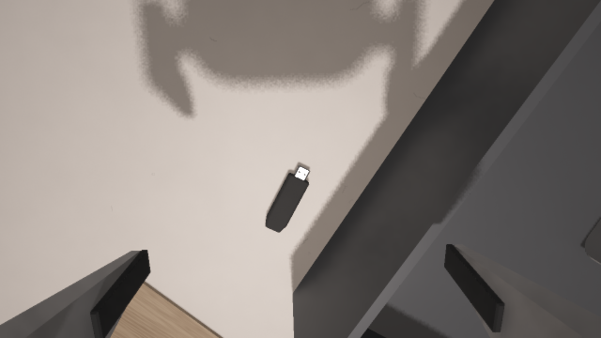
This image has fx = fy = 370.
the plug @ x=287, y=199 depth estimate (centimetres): 23
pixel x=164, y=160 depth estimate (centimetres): 22
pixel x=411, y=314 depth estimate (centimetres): 25
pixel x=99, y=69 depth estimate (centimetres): 21
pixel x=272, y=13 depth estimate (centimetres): 20
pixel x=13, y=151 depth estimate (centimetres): 22
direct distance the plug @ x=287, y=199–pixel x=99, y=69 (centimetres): 13
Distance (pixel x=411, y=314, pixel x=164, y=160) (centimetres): 19
